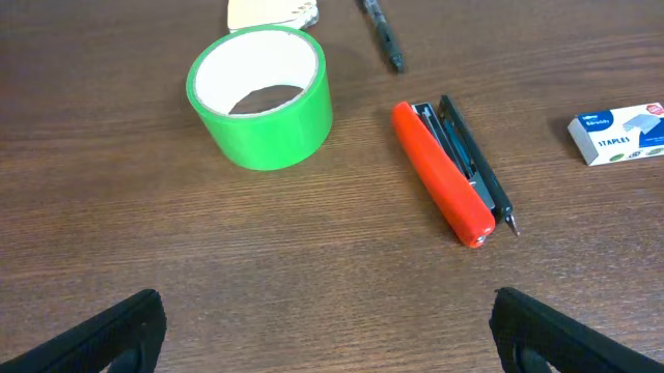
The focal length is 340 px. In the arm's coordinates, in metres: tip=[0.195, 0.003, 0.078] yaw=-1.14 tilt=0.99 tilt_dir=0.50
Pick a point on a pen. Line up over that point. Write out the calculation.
Pen: pixel (384, 30)
Where the gripper would land: (349, 341)
Error right in the picture ≈ 0.034 m
Error up in the picture ≈ 0.240 m
Picture right, in the arm's axes = (cos(yaw), sin(yaw)) = (cos(-1.14), sin(-1.14)) = (0.418, -0.909)
Picture up, in the arm's axes = (-sin(yaw), cos(yaw)) = (0.909, 0.418)
Move = error right * picture right + error up * picture up = 0.034 * (0.418, -0.909) + 0.240 * (0.909, 0.418) = (0.232, 0.069) m
Goal = tip + move = (0.195, 0.003) + (0.232, 0.069) = (0.427, 0.072) m
Length of the move = sqrt(0.232^2 + 0.069^2) = 0.242 m
Lined up before the move (within 0.02 m)? 0.242 >= 0.02, so no
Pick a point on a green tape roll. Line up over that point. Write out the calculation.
Green tape roll: pixel (266, 56)
Where the gripper would land: (349, 341)
Error right in the picture ≈ -0.056 m
Error up in the picture ≈ 0.189 m
Picture right, in the arm's axes = (cos(yaw), sin(yaw)) = (cos(-1.14), sin(-1.14)) = (0.418, -0.909)
Picture up, in the arm's axes = (-sin(yaw), cos(yaw)) = (0.909, 0.418)
Move = error right * picture right + error up * picture up = -0.056 * (0.418, -0.909) + 0.189 * (0.909, 0.418) = (0.148, 0.130) m
Goal = tip + move = (0.195, 0.003) + (0.148, 0.130) = (0.343, 0.133) m
Length of the move = sqrt(0.148^2 + 0.130^2) = 0.197 m
Lined up before the move (within 0.02 m)? 0.197 >= 0.02, so no
